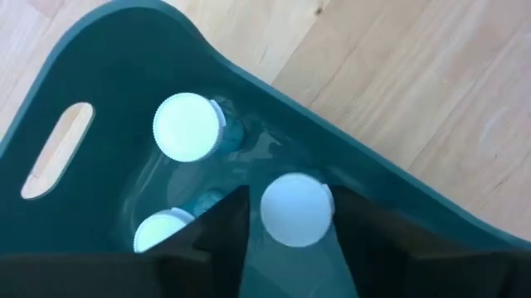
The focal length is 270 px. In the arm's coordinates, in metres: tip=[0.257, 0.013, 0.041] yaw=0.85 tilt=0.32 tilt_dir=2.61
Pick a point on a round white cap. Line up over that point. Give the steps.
Round white cap: at (297, 199)
Where the gripper would land: (292, 198)
Error right in the image ≈ 0.002 m
Error up in the image ≈ 0.003 m
Image right, in the arm's axes = (cos(yaw), sin(yaw)) = (cos(0.85), sin(0.85)) = (0.660, 0.751)
Image up, in the arm's axes = (-sin(yaw), cos(yaw)) = (-0.751, 0.660)
Move = error right × image right + error up × image up = 0.002 × (0.660, 0.751) + 0.003 × (-0.751, 0.660) = (-0.001, 0.003) m
Target = tip + move = (0.257, 0.013) + (-0.001, 0.003) = (0.256, 0.016) m
Length of the move = √((-0.001)² + 0.003²) = 0.003 m
Lined up to begin with (within 0.02 m)? 0.003 < 0.02, so yes
